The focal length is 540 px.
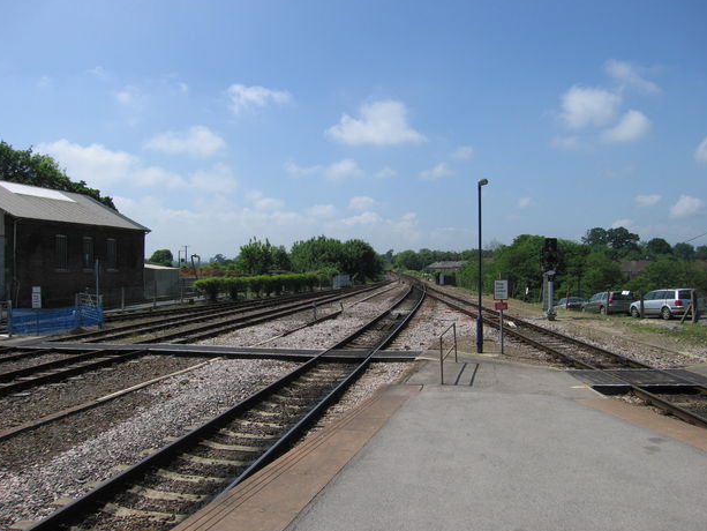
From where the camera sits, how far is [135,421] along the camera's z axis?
25.3ft

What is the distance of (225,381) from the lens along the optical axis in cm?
1052

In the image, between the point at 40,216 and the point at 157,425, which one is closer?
the point at 157,425

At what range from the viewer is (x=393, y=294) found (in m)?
48.2

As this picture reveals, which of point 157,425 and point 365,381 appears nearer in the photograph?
point 157,425

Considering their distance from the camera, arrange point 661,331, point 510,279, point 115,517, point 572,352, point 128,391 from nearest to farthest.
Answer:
point 115,517, point 128,391, point 572,352, point 661,331, point 510,279

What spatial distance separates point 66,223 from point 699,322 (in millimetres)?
32636

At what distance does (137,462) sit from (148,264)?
4059cm

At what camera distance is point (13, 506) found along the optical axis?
4992 mm

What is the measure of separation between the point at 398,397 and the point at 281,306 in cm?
2415

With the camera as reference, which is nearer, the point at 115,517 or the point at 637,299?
the point at 115,517

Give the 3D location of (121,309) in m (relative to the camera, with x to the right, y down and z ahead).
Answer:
(-11.91, 2.29, 27.65)

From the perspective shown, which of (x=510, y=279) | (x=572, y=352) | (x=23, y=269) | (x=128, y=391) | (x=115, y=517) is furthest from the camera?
(x=510, y=279)

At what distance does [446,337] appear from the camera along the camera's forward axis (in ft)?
58.3

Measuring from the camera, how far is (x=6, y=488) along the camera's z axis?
5409 millimetres

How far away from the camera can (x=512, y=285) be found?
186 ft

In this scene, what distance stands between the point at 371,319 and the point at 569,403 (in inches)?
621

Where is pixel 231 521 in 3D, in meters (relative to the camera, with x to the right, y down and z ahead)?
(-1.00, 2.08, 4.38)

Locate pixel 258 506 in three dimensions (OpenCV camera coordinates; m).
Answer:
(-0.82, 2.09, 4.66)

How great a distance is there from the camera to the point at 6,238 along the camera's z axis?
27.5 meters

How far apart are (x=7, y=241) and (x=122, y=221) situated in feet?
34.3

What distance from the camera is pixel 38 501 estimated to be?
16.7ft

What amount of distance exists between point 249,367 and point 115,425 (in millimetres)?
4570
